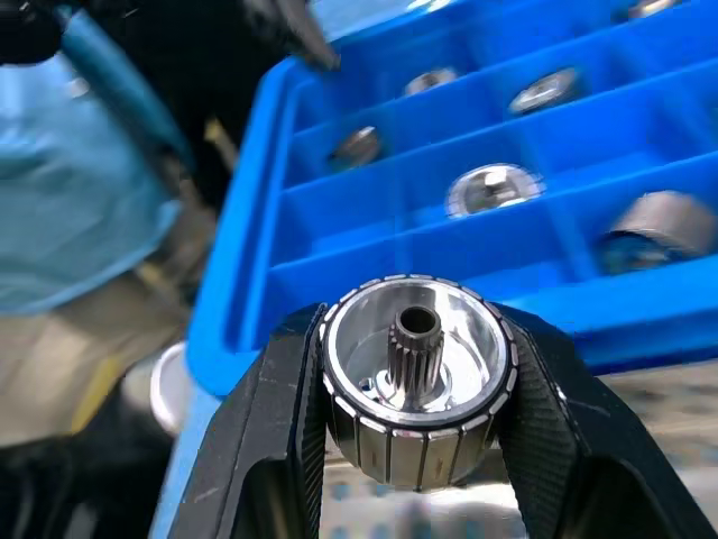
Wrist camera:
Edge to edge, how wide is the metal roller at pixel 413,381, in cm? Just about 3 centimeters.
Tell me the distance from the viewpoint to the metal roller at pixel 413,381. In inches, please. 3 inches or so.
